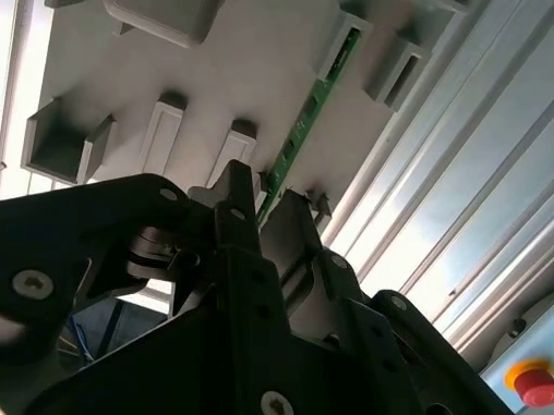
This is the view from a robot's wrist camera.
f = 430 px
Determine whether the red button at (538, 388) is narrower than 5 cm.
Yep.

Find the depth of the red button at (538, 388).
The depth of the red button at (538, 388) is 31.6 cm.

